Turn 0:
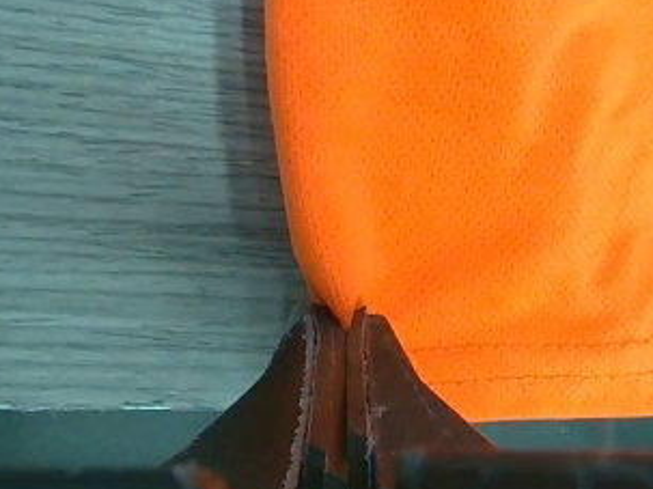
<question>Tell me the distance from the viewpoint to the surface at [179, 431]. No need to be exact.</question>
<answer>approximately 6 inches</answer>
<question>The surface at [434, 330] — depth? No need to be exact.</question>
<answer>approximately 6 inches</answer>
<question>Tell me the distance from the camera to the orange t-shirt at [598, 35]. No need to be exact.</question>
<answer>approximately 6 inches</answer>
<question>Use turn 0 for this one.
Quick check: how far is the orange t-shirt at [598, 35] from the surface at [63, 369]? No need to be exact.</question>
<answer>approximately 4 inches</answer>
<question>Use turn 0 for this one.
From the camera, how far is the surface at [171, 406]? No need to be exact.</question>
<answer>approximately 6 inches</answer>
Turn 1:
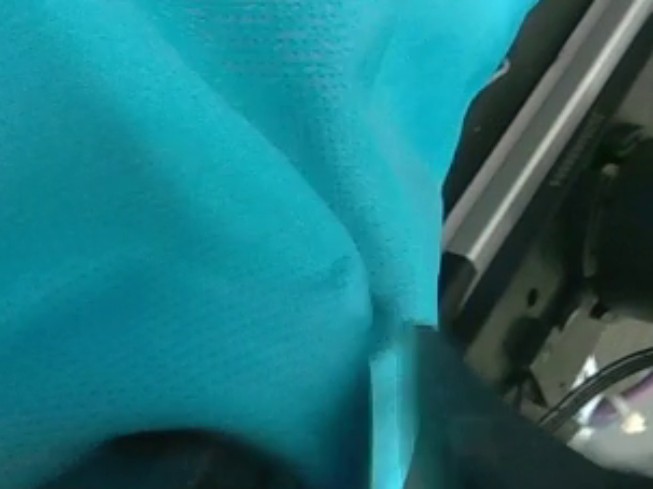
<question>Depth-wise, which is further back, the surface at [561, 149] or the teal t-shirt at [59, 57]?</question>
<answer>the surface at [561, 149]</answer>
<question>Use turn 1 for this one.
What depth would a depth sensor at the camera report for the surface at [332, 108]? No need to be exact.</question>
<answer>approximately 5 inches</answer>
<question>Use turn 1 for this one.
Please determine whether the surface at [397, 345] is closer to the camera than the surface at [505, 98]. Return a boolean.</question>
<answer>true</answer>
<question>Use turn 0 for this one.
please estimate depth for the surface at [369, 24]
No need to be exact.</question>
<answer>approximately 5 inches</answer>
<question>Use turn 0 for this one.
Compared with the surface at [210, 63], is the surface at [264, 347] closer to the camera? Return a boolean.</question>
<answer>false</answer>
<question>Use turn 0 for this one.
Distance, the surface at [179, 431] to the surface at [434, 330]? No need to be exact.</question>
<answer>approximately 2 inches</answer>
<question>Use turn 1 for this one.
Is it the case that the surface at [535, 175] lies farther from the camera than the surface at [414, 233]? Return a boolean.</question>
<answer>true</answer>
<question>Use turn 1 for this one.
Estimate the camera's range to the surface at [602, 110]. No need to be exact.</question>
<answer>approximately 11 inches</answer>
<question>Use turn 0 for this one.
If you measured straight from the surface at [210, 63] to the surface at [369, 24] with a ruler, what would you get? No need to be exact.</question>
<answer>approximately 1 inch</answer>
